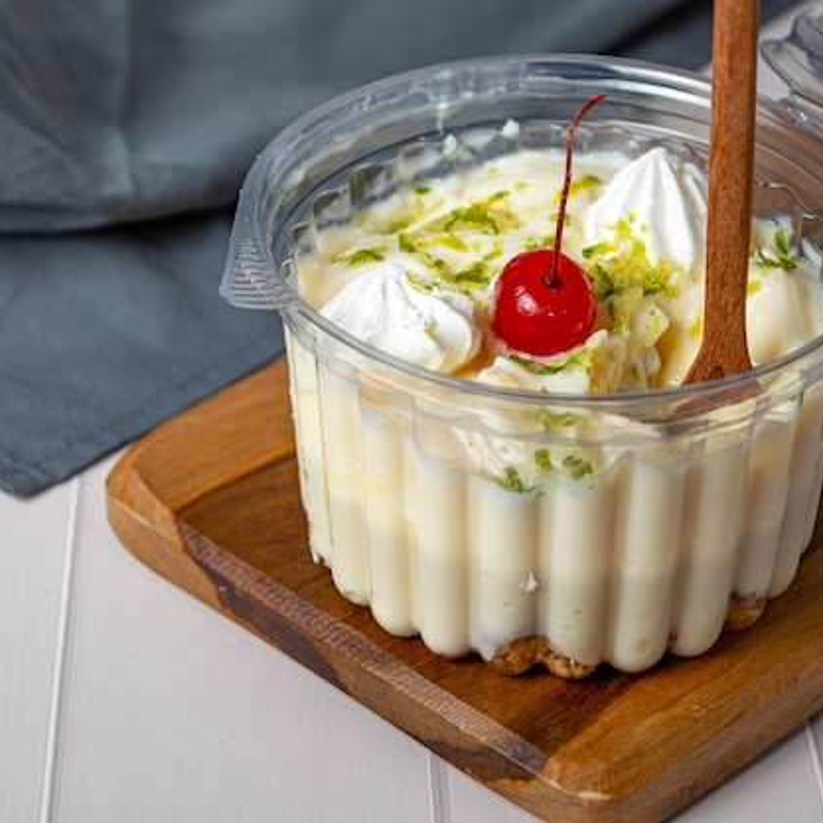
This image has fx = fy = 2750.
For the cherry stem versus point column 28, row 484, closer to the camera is the cherry stem.
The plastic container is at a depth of 502 mm.
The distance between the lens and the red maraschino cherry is 514 mm.
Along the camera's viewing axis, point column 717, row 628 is 537 mm out.
